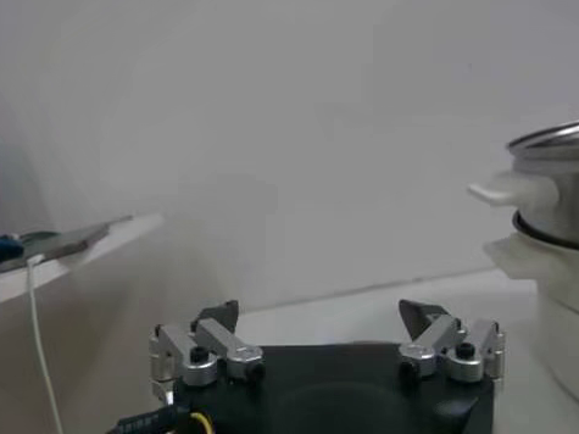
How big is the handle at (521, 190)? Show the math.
Physical size ≈ 7.0 cm
Endpoints: (472, 185), (558, 194)
Size in the image = √((558 - 472)² + (194 - 185)²) = 86 px
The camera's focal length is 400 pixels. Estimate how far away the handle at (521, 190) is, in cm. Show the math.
Depth = focal length · physical size / size in the image = 400 · 7.0 / 86 = 32.6 cm
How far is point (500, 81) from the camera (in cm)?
61.6
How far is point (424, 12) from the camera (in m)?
0.613
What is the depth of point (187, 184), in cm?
72.0
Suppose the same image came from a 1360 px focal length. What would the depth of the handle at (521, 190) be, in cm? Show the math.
Depth = focal length · physical size / size in the image = 1360 · 7.0 / 86 = 110.7 cm
